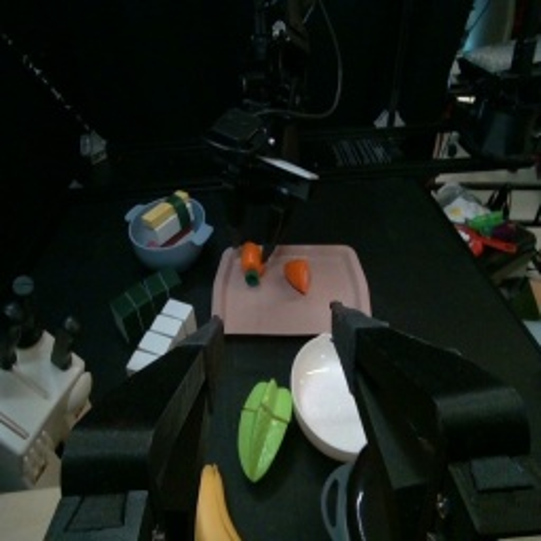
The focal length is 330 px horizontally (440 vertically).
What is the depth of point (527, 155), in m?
0.668
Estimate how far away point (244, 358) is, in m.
0.415
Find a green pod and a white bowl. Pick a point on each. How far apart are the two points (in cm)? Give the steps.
Green pod: at (265, 425), depth ≈ 31.8 cm
White bowl: at (332, 392), depth ≈ 36.9 cm
Gap across the image ≈ 7.5 cm
Depth gap = 36.9 - 31.8 = 5.1 cm
Total distance = √(gap across the image² + depth gap²) = √(7.5² + 5.1²) = 9.1 cm
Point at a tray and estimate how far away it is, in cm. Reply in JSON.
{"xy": [286, 296], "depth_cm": 47.6}
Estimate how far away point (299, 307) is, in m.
0.463
